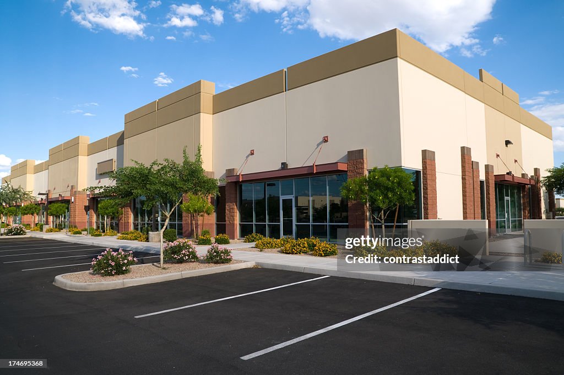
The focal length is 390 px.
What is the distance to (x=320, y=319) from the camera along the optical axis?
7094mm

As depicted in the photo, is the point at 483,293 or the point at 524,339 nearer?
the point at 524,339

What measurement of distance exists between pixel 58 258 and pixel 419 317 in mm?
15955

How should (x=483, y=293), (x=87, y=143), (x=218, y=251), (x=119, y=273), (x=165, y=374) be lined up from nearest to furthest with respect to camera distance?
(x=165, y=374), (x=483, y=293), (x=119, y=273), (x=218, y=251), (x=87, y=143)

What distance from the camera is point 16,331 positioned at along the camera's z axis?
6.52 meters

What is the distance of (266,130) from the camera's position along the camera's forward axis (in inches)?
909

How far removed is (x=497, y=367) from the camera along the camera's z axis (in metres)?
4.81

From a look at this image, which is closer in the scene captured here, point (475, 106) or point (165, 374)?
point (165, 374)

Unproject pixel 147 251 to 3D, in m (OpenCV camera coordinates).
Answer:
(-6.85, 3.24, 20.02)

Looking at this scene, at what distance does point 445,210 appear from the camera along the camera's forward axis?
19.7 m

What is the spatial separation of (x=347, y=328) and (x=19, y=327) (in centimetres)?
564

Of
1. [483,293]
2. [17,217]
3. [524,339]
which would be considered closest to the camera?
[524,339]

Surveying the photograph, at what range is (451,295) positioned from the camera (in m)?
8.81

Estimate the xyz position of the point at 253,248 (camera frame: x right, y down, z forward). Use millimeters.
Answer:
(-1429, 3036, 19438)

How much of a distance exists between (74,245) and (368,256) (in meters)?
19.2

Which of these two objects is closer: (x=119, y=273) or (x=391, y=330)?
(x=391, y=330)

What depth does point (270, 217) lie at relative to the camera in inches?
900

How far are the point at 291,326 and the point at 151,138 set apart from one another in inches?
1078

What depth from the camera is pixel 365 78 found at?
61.3 ft

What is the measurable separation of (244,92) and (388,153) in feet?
36.0

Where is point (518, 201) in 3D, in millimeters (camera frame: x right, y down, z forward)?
(18404, 1093, 30594)

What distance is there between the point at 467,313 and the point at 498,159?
22.7 meters

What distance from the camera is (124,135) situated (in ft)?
117
